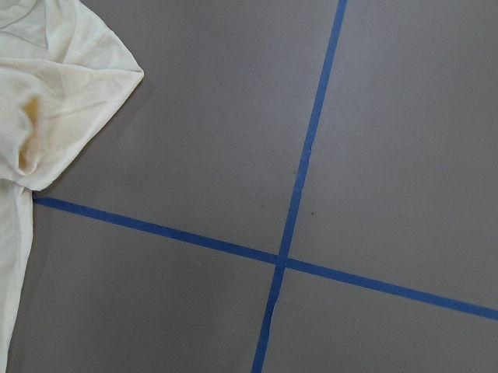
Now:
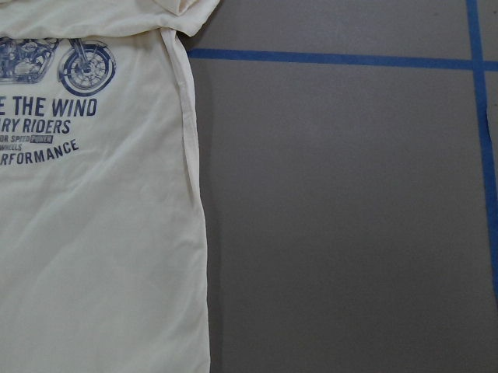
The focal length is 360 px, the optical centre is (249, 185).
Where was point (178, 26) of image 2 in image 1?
[26, 184]
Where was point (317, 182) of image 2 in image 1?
[114, 344]
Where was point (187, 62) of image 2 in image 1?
[28, 217]
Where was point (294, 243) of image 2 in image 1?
out of view
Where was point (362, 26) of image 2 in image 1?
[196, 204]
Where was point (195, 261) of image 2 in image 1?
out of view
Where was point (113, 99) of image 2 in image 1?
out of view
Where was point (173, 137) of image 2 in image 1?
[2, 281]
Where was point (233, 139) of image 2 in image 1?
[54, 291]
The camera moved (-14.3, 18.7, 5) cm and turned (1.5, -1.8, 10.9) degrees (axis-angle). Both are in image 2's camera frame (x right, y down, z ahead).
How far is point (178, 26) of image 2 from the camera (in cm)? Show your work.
Match in image 1: (26, 184)
Lens distortion: small
Without the rotation = (26, 184) rotated by (-1.5, 1.8, -10.9) degrees = (46, 234)
Shift in y = 234 - 26 = 208 px
Pixels from centre = 234 - 185 = 49 px
Depth = (focal length * move down - pixels from centre * move ahead) / shift = (360 * 18.7 - 49 * 5) / 208 = (6732 - 245) / 208 = 6487 / 208 = 31.2 cm
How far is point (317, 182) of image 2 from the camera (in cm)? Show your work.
Match in image 1: (114, 344)
Lens distortion: small
Without the rotation = (114, 344) rotated by (-1.5, 1.8, -10.9) degrees = (158, 375)
Shift in y = 375 - 182 = 193 px
Pixels from centre = 375 - 185 = 190 px
Depth = (focal length * move down - pixels from centre * move ahead) / shift = (360 * 18.7 - 190 * 5) / 193 = (6732 - 950) / 193 = 5782 / 193 = 30.0 cm
